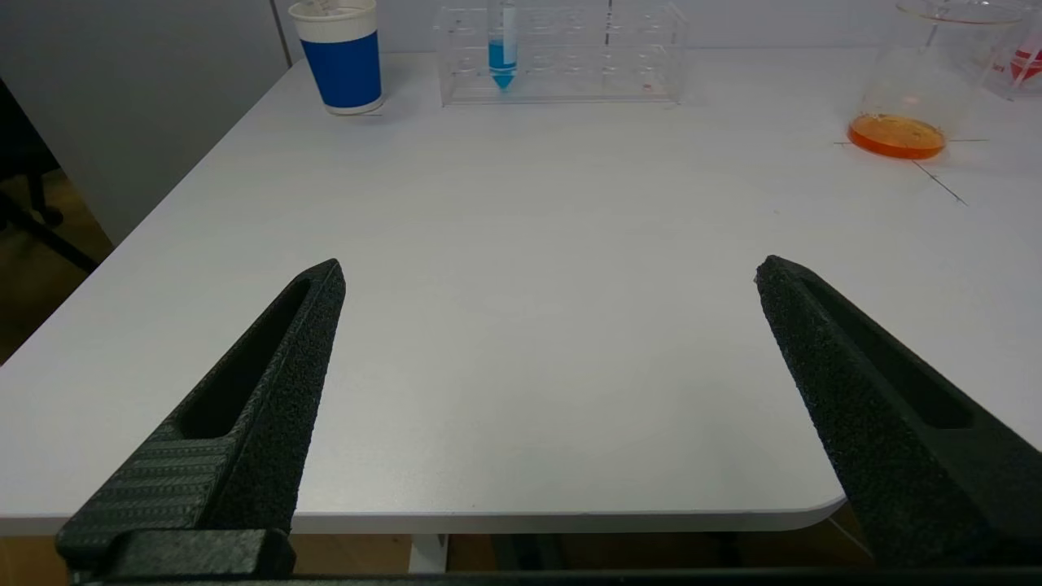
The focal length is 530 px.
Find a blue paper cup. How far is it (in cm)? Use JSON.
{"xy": [334, 66], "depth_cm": 48.7}
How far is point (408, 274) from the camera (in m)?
0.334
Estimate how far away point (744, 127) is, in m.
0.479
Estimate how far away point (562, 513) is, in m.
0.219
